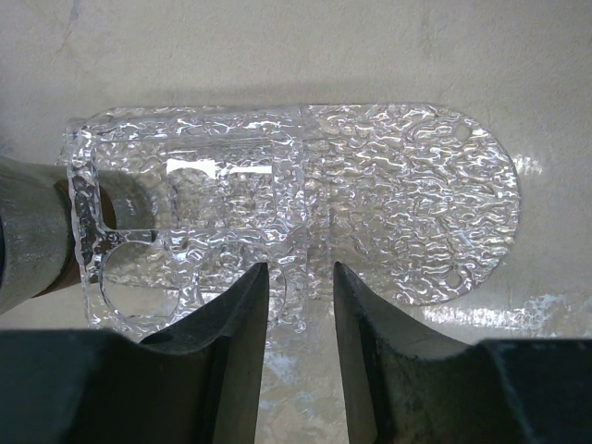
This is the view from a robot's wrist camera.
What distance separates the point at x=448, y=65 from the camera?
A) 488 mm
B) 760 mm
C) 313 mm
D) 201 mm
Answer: D) 201 mm
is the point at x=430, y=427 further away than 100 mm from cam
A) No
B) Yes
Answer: A) No
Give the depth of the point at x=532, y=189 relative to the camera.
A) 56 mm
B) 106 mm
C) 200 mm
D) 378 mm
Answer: C) 200 mm
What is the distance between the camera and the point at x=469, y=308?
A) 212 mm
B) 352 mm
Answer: A) 212 mm
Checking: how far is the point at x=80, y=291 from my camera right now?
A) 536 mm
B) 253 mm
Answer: B) 253 mm
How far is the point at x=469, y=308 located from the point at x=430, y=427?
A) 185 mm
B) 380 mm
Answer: A) 185 mm
